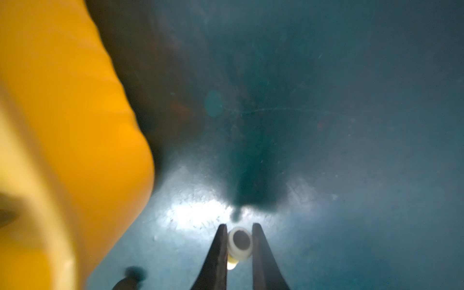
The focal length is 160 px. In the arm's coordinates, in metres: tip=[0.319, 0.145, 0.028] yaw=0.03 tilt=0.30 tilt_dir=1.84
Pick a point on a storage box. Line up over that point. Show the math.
Storage box: pixel (75, 126)
Spot straight below the gripper: (235, 235)
Error right in the picture: about -0.055 m
Error up in the picture: about 0.062 m
Picture right, in the arm's axes = (cos(yaw), sin(yaw)) = (cos(0.03), sin(0.03)) = (1.000, 0.030)
Picture up, in the arm's axes = (-sin(yaw), cos(yaw)) = (-0.030, 1.000)
Move = error right * picture right + error up * picture up = -0.055 * (1.000, 0.030) + 0.062 * (-0.030, 1.000) = (-0.057, 0.060) m
Goal = tip + move = (0.319, 0.145) + (-0.057, 0.060) = (0.262, 0.205) m
Length of the move = sqrt((-0.057)^2 + 0.060^2) = 0.083 m
Lined up before the move (within 0.02 m)? 0.083 >= 0.02, so no
